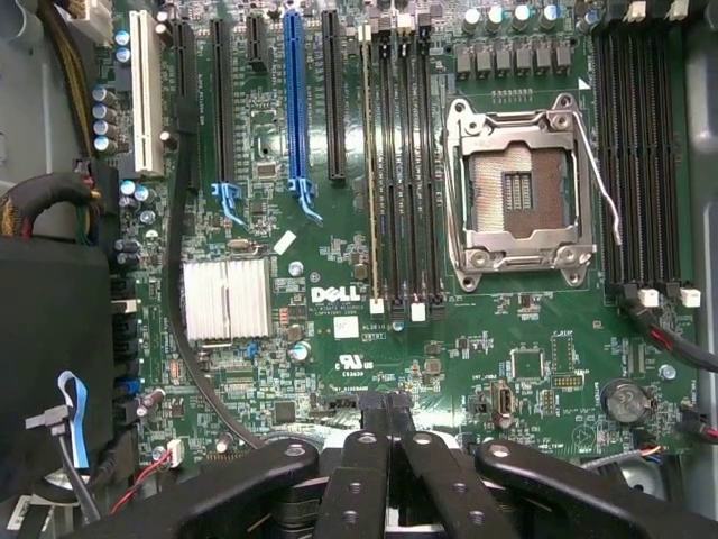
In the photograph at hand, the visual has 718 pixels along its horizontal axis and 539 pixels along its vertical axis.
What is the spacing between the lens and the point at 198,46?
0.808 feet

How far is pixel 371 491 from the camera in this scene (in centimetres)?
8.3

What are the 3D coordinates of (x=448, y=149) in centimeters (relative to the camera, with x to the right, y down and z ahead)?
(4.8, -6.7, 23.6)

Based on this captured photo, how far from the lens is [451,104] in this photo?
0.24 metres

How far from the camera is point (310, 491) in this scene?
96 mm

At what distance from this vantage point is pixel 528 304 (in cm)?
23.7

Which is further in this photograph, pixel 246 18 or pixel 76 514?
pixel 246 18

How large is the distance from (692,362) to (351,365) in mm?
158

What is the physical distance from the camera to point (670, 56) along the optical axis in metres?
0.23

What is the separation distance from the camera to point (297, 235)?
0.24m

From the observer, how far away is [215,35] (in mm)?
238

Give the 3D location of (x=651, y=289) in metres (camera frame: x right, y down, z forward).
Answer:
(0.147, 0.007, 0.219)

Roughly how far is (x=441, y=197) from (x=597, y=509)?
17.9 cm

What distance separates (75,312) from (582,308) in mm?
251

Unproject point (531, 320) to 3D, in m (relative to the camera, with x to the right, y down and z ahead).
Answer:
(0.093, 0.025, 0.237)

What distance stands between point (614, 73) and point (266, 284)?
0.715 ft

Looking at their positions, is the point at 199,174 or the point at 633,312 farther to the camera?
the point at 199,174

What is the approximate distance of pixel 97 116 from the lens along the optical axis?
0.24 metres

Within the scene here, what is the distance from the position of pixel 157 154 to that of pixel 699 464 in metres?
0.34

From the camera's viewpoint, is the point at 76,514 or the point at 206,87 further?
the point at 206,87

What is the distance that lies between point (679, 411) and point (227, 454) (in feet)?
0.81
